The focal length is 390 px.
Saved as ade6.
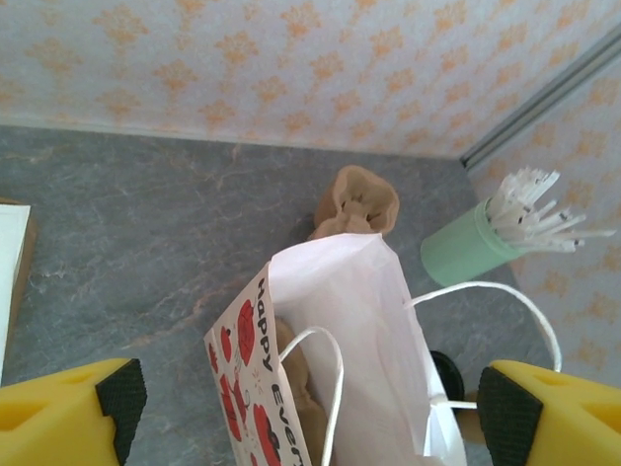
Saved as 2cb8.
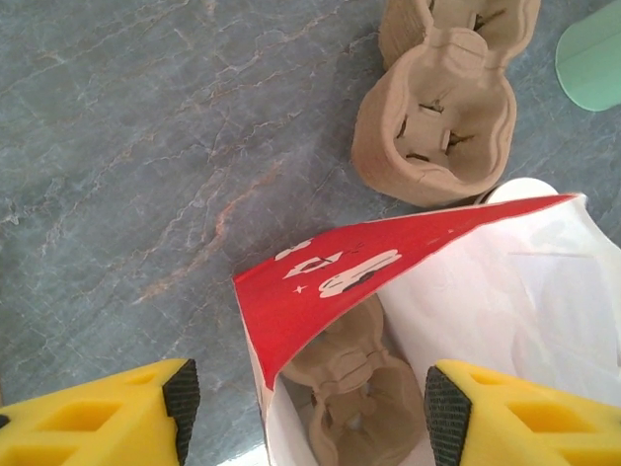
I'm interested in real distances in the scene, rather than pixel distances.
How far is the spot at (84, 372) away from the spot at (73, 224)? About 0.123 m, straight-line.
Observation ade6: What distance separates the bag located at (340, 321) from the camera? Estimated at 0.402 m.
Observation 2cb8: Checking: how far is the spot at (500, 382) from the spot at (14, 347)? Estimated: 0.363 m.
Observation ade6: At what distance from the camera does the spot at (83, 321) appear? That's 0.442 m.
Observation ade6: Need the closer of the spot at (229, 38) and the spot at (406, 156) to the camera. Going with the spot at (229, 38).
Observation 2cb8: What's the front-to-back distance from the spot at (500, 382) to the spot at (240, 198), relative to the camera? It's 0.276 m deeper.
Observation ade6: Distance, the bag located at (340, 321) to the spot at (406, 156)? Close to 0.540 m.
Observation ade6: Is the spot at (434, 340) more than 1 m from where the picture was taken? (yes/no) no
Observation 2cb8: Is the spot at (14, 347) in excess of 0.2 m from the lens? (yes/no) yes
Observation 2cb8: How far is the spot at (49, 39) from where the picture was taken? The camera is 0.317 m from the spot at (49, 39).
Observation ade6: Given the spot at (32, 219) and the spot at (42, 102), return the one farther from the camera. My answer is the spot at (42, 102).
